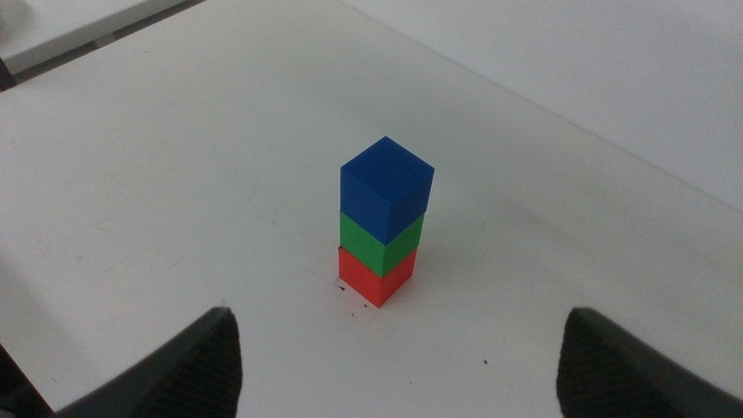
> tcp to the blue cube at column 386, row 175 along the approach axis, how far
10.4 in
